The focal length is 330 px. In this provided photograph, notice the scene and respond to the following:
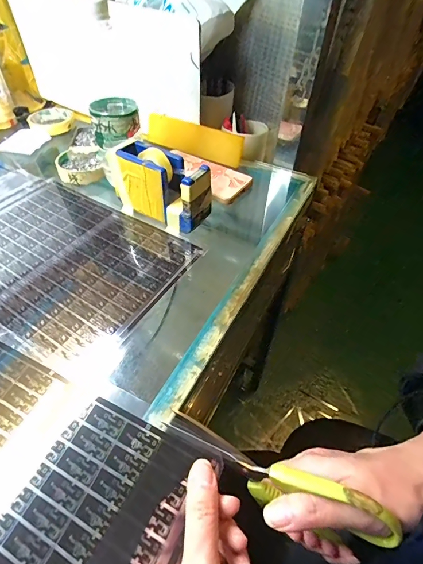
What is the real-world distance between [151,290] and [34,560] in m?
0.225

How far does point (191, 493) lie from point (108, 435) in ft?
0.248

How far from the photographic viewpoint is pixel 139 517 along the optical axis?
317 mm

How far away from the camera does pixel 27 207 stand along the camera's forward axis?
458 mm

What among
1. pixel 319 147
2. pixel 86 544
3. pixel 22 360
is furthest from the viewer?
pixel 319 147

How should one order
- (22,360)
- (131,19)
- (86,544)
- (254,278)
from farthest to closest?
(131,19) → (254,278) → (22,360) → (86,544)

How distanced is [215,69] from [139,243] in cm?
39.0

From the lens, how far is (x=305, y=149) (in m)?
0.704

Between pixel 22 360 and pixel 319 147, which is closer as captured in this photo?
pixel 22 360

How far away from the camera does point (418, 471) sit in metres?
0.239

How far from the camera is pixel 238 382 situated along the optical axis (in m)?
1.141

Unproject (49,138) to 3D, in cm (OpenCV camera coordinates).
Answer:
(-31.0, -27.5, 60.5)

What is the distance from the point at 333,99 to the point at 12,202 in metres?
0.552

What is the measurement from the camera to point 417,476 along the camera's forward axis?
0.773 ft

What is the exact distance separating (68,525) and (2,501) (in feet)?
0.168

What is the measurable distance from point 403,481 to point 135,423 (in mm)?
191

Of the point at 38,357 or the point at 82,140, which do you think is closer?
the point at 38,357

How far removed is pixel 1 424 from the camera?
0.870 feet

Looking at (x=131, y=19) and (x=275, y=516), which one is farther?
(x=131, y=19)

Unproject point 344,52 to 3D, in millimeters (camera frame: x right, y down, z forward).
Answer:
(210, -364, 504)

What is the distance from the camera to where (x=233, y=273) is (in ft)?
2.351

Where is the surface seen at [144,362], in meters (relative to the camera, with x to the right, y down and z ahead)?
(-0.062, 0.073, 0.306)

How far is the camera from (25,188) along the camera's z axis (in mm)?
488
